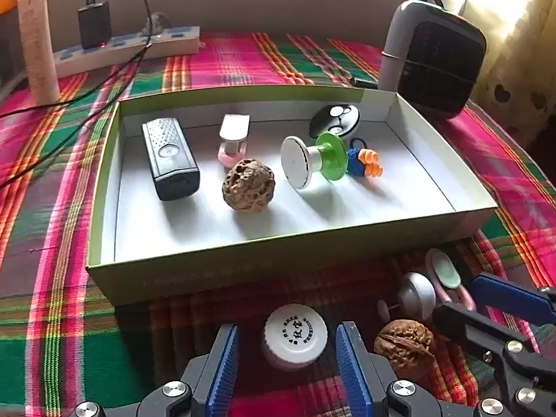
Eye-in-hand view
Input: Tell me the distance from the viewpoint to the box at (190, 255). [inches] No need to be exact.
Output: about 5 in
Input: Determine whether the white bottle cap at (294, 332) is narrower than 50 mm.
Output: yes
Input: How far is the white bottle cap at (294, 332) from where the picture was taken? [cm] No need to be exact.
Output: about 12 cm
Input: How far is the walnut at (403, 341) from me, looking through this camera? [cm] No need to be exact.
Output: about 12 cm
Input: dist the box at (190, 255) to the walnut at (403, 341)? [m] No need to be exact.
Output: about 0.10 m
